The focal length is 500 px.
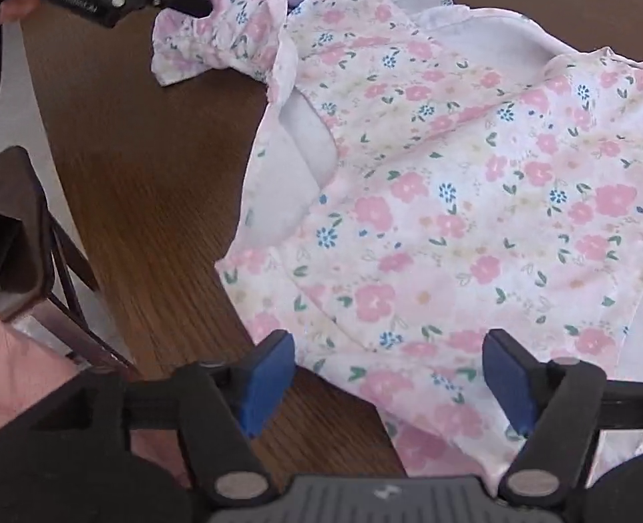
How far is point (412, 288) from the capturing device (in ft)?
0.693

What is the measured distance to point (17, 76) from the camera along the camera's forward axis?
1.913m

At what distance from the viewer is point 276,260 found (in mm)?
218

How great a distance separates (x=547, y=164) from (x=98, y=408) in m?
0.256

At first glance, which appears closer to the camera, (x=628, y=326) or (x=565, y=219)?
(x=628, y=326)

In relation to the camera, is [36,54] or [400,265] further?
[36,54]

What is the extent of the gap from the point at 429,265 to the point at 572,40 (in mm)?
269

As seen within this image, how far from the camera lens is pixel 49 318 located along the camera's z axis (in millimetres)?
716

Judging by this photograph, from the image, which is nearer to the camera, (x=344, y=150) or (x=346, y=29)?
(x=344, y=150)

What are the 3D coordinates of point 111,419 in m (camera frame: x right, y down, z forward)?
(-0.034, 0.025, 0.071)

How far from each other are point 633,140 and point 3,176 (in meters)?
0.990

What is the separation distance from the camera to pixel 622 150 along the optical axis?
0.251 meters

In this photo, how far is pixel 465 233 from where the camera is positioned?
0.763 feet

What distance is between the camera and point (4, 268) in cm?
68.3

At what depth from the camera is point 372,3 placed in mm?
357

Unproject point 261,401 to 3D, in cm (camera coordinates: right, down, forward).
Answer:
(-1.4, 3.1, 10.7)

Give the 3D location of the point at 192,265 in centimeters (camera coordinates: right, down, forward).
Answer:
(-6.5, 0.3, 24.7)

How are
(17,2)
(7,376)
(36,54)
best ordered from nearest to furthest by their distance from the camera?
(7,376), (17,2), (36,54)

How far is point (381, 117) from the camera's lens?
0.295m

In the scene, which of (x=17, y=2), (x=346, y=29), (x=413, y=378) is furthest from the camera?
(x=346, y=29)

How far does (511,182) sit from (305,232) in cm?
11.4

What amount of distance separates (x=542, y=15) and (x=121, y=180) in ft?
1.210

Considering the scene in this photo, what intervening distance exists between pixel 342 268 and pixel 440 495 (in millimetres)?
163
